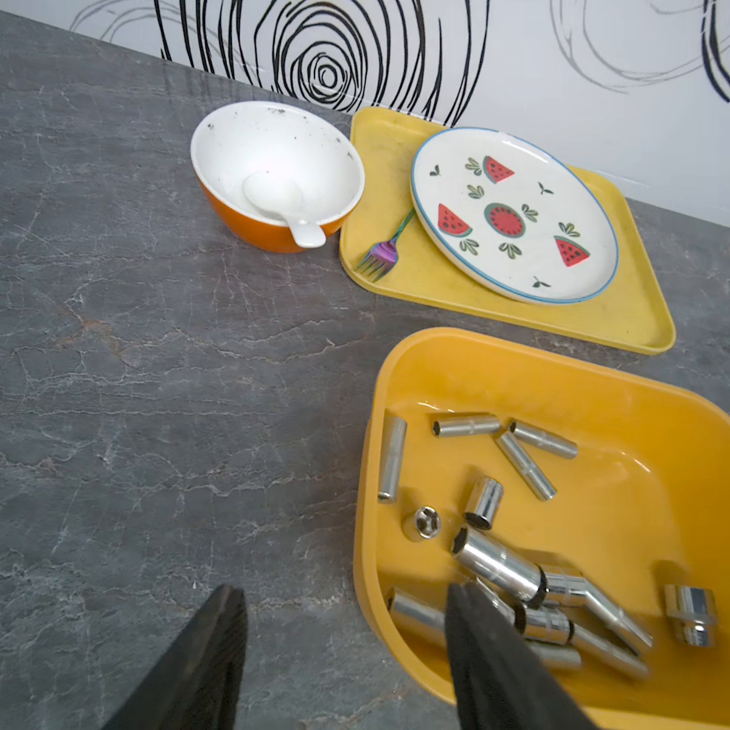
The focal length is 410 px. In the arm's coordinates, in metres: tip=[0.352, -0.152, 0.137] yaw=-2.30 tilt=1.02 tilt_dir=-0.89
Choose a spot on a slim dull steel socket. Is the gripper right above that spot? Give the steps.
Slim dull steel socket: pixel (525, 465)
Where the gripper would land: (278, 614)
Error right in the image ≈ 0.152 m
Error up in the image ≈ 0.079 m
Image right, in the arm's axes = (cos(yaw), sin(yaw)) = (cos(-2.30), sin(-2.30)) = (-0.666, -0.746)
Image up, in the arm's axes = (-sin(yaw), cos(yaw)) = (0.746, -0.666)
Move = error right × image right + error up × image up = 0.152 × (-0.666, -0.746) + 0.079 × (0.746, -0.666) = (-0.042, -0.166) m
Goal = tip + move = (0.352, -0.152) + (-0.042, -0.166) = (0.310, -0.318) m
Distance to move = √((-0.042)² + (-0.166)²) = 0.171 m
Lined up (within 0.02 m)? 0.171 ≥ 0.02, so no
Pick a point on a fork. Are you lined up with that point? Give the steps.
Fork: pixel (378, 262)
Where the gripper would land: (278, 614)
Error right in the image ≈ 0.060 m
Error up in the image ≈ 0.225 m
Image right, in the arm's axes = (cos(yaw), sin(yaw)) = (cos(-2.30), sin(-2.30)) = (-0.666, -0.746)
Image up, in the arm's axes = (-sin(yaw), cos(yaw)) = (0.746, -0.666)
Move = error right × image right + error up × image up = 0.060 × (-0.666, -0.746) + 0.225 × (0.746, -0.666) = (0.128, -0.195) m
Goal = tip + move = (0.352, -0.152) + (0.128, -0.195) = (0.480, -0.347) m
Distance to move = √(0.128² + (-0.195)²) = 0.233 m
Lined up (within 0.02 m)? 0.233 ≥ 0.02, so no
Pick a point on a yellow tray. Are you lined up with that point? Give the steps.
Yellow tray: pixel (667, 508)
Where the gripper would land: (278, 614)
Error right in the image ≈ 0.263 m
Error up in the image ≈ 0.059 m
Image right, in the arm's axes = (cos(yaw), sin(yaw)) = (cos(-2.30), sin(-2.30)) = (-0.666, -0.746)
Image up, in the arm's axes = (-sin(yaw), cos(yaw)) = (0.746, -0.666)
Move = error right × image right + error up × image up = 0.263 × (-0.666, -0.746) + 0.059 × (0.746, -0.666) = (-0.131, -0.235) m
Goal = tip + move = (0.352, -0.152) + (-0.131, -0.235) = (0.221, -0.387) m
Distance to move = √((-0.131)² + (-0.235)²) = 0.269 m
Lined up (within 0.02 m)? 0.269 ≥ 0.02, so no
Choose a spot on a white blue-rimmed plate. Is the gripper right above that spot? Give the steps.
White blue-rimmed plate: pixel (513, 216)
Where the gripper would land: (278, 614)
Error right in the image ≈ 0.196 m
Error up in the image ≈ 0.306 m
Image right, in the arm's axes = (cos(yaw), sin(yaw)) = (cos(-2.30), sin(-2.30)) = (-0.666, -0.746)
Image up, in the arm's axes = (-sin(yaw), cos(yaw)) = (0.746, -0.666)
Move = error right × image right + error up × image up = 0.196 × (-0.666, -0.746) + 0.306 × (0.746, -0.666) = (0.098, -0.350) m
Goal = tip + move = (0.352, -0.152) + (0.098, -0.350) = (0.450, -0.502) m
Distance to move = √(0.098² + (-0.350)²) = 0.363 m
Lined up (within 0.02 m)? 0.363 ≥ 0.02, so no
